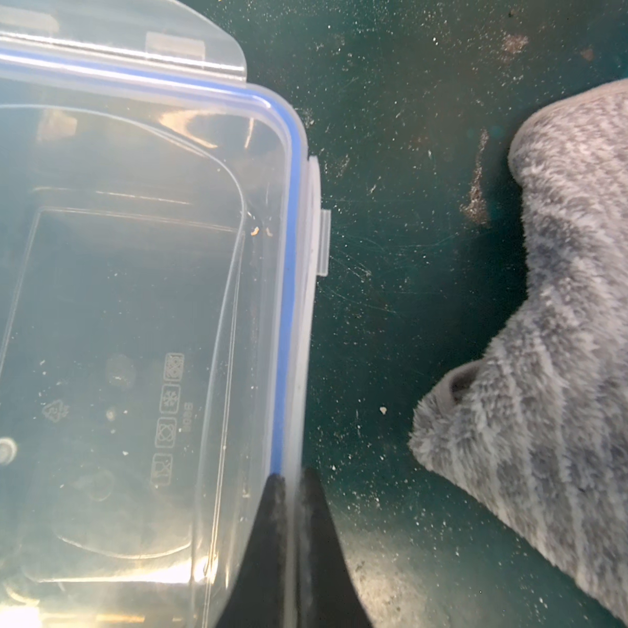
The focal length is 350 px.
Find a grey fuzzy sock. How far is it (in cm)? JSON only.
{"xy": [618, 380], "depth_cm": 12.5}
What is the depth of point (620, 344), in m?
0.126
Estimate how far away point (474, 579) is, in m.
0.159
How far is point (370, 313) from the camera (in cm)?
18.8
